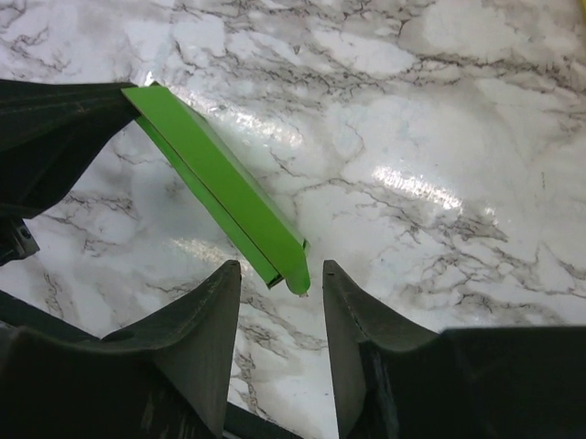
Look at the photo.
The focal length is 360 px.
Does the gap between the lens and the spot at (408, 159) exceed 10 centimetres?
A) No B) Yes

B

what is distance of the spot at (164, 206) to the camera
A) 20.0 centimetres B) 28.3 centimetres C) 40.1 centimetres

B

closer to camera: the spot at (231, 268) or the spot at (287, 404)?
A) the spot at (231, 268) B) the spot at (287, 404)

A

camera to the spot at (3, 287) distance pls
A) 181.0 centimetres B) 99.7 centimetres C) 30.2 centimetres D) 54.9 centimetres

C

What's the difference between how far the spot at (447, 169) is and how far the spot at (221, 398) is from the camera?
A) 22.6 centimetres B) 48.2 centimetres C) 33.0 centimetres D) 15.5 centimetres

D

